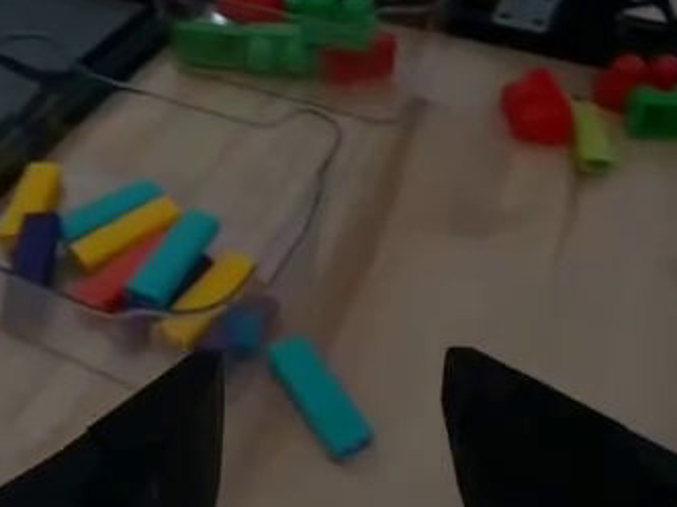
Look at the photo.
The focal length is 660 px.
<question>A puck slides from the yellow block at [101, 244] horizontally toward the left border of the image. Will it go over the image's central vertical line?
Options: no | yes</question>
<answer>no</answer>
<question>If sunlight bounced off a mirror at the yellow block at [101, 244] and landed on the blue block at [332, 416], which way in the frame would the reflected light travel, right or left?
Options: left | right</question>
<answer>right</answer>
